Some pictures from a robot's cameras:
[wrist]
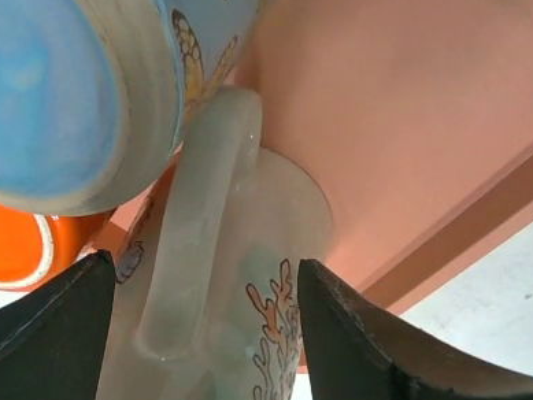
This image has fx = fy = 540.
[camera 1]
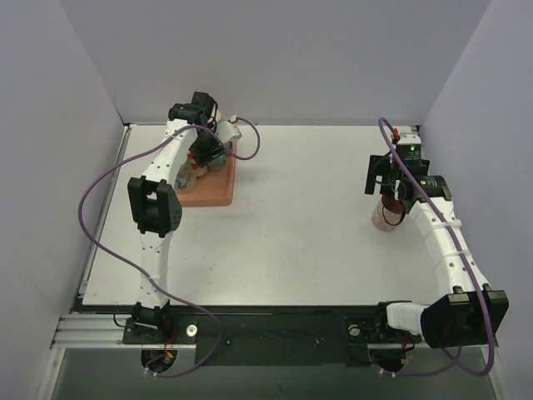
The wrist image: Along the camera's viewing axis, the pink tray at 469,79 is 20.5 centimetres out.
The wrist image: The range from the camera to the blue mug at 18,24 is 9.5 centimetres.
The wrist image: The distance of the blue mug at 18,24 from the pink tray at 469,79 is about 16.3 centimetres.
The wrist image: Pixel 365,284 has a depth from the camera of 27.9 centimetres.
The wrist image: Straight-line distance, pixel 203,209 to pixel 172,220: 1.1 centimetres.
